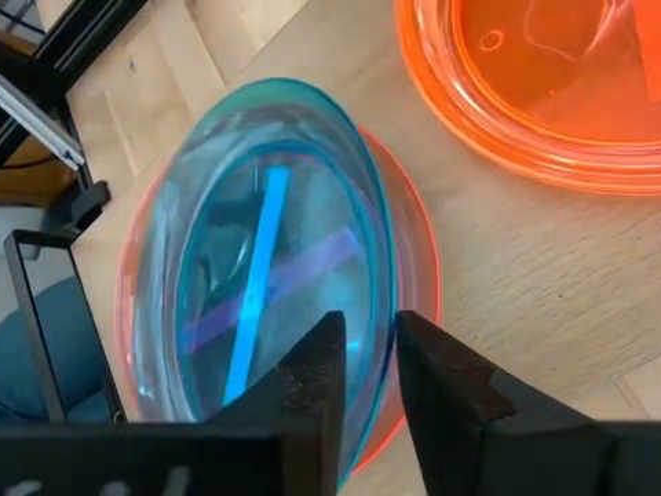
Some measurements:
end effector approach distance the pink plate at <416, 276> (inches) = 1.9
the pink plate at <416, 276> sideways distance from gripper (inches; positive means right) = 0.7
